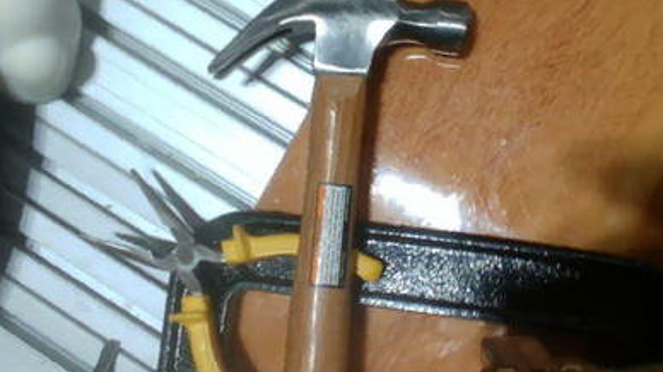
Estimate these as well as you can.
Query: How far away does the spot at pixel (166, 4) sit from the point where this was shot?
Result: About 18.5 inches.
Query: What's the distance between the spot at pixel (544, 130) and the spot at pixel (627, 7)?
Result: It's about 3.2 inches.
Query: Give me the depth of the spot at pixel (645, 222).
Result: The spot at pixel (645, 222) sits about 16.1 inches away.
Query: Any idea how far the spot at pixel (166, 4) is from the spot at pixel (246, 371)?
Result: Close to 8.8 inches.
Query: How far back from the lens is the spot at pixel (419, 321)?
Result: 17.1 inches.
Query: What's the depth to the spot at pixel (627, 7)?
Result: Close to 16.3 inches.
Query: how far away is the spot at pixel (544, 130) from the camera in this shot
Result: 16.6 inches from the camera.
